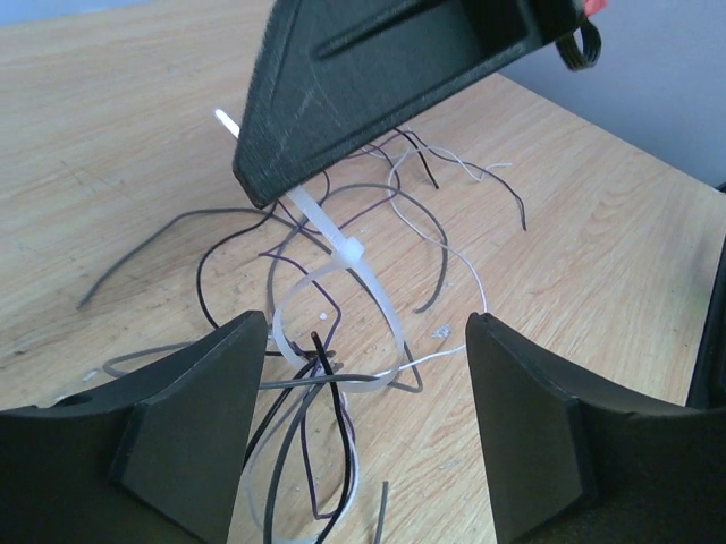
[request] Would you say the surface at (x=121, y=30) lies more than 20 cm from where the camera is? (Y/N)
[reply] Y.
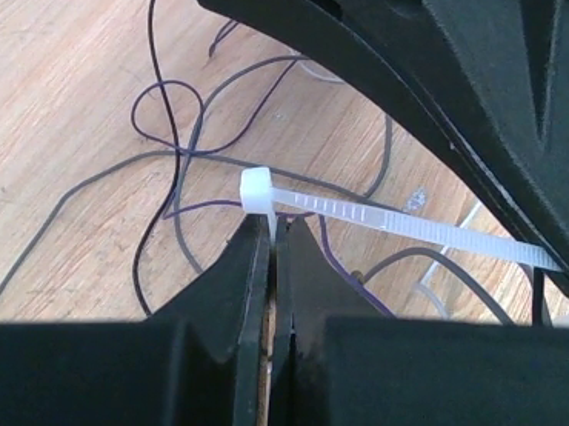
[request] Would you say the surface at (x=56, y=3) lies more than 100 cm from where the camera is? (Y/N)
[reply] N.
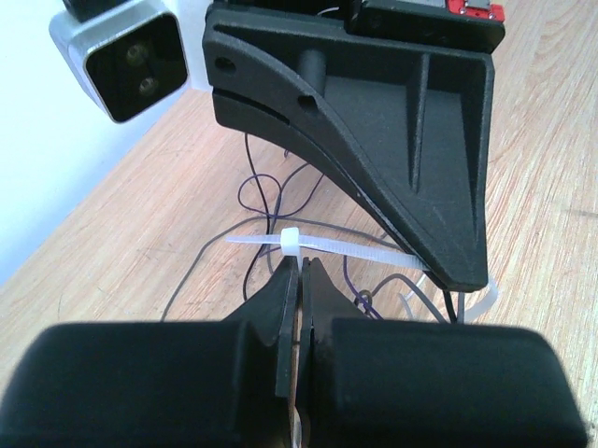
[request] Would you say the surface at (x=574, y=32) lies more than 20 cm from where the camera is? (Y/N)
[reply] Y.
